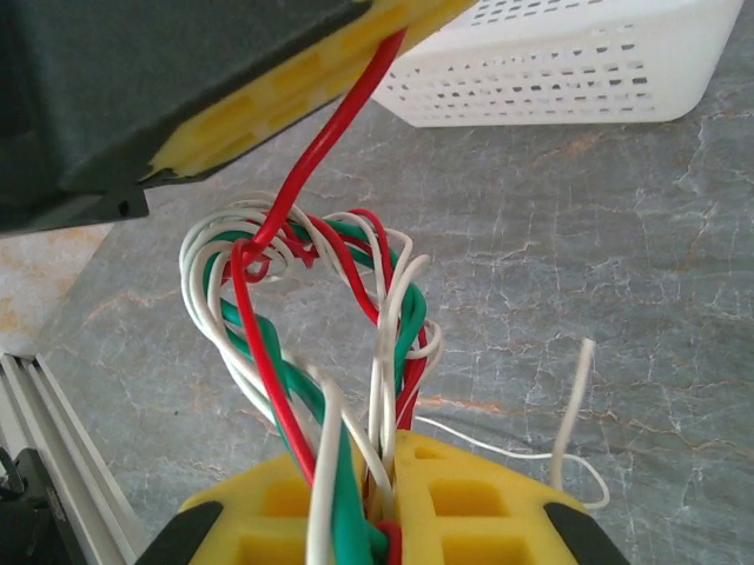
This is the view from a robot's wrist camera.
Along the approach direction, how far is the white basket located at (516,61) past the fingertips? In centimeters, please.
~18.7 cm.
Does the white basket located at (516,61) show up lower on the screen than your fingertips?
No.
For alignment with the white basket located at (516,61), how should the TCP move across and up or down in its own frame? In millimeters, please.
Right by 68 mm, up by 70 mm.
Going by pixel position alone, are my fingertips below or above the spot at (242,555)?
Above.
